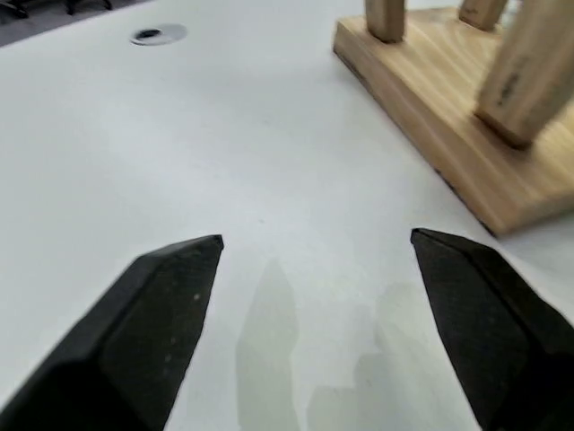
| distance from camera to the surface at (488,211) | 5.9 inches. |
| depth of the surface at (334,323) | 4.8 inches. |
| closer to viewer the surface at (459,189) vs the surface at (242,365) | The surface at (242,365). |
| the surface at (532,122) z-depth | 5.4 inches. |
